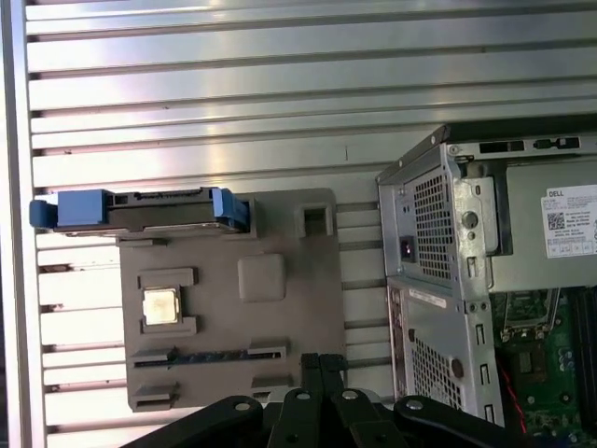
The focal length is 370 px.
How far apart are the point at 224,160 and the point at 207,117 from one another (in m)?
0.048

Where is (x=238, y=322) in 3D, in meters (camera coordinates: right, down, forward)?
(-0.058, 0.092, 0.365)

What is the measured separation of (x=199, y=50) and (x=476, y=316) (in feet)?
1.169

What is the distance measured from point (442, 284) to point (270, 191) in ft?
0.614

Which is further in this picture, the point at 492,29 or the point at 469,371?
the point at 492,29

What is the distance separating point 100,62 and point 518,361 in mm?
521

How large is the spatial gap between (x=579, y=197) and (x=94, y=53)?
1.461 feet

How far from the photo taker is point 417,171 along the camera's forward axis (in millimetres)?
289

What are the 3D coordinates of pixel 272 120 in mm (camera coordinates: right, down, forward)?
(-25, -112, 381)

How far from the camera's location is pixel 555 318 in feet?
1.192

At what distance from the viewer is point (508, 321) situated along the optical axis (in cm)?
35.9

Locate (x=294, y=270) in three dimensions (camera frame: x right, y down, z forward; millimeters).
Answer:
(-3, 41, 370)

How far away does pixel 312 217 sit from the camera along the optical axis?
35.2cm

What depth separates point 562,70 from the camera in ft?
1.284

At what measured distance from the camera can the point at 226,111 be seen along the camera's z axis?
1.248 ft

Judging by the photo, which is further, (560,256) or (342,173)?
(342,173)

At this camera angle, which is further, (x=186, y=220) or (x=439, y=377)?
(x=439, y=377)

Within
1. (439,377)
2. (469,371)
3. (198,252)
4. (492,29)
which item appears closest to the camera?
(469,371)

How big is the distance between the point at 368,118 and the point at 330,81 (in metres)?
0.055

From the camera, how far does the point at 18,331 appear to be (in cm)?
36.8

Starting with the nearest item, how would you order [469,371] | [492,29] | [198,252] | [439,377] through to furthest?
[469,371] → [439,377] → [198,252] → [492,29]

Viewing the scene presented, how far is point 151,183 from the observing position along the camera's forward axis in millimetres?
377

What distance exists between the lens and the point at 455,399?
228 millimetres
